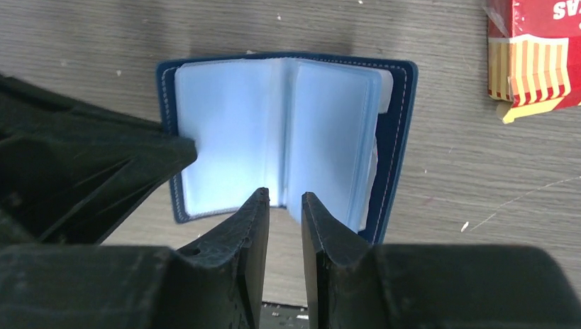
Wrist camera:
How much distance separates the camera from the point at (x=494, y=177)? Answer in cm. 20.0
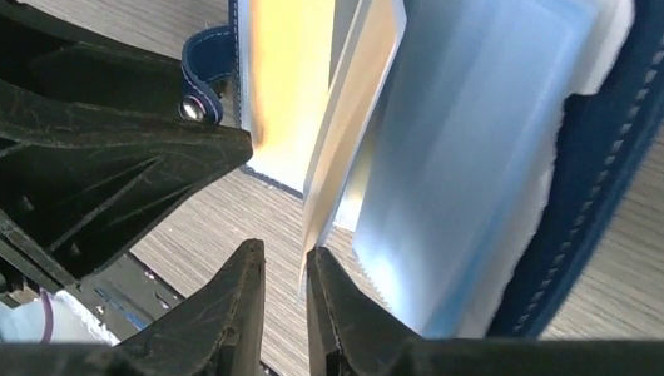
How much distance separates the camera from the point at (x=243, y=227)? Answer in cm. 25.5
